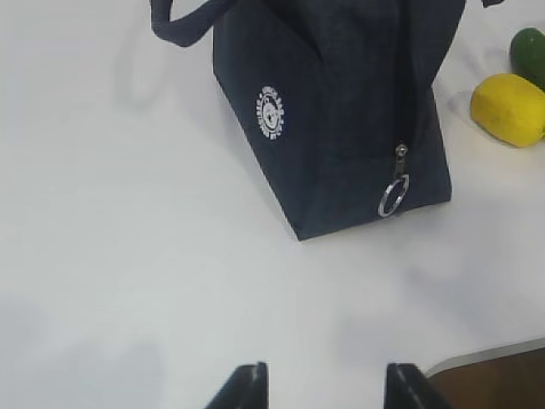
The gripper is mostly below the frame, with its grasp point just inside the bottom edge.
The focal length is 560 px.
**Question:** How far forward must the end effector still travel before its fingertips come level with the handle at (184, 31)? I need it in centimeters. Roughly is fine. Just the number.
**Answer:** 25

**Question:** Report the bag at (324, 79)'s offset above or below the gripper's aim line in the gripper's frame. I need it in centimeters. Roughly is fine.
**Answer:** up 5

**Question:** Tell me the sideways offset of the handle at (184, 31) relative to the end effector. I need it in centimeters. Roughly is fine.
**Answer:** left 8

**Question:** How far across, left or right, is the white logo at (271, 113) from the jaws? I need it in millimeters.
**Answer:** left 33

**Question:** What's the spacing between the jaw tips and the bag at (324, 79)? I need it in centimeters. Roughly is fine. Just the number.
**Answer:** 23

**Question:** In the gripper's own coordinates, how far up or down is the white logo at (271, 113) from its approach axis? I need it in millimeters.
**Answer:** up 28

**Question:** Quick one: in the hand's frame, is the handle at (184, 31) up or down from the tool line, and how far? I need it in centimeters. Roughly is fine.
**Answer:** up 8

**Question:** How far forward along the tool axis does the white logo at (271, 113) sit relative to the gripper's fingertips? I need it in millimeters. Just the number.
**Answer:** 272

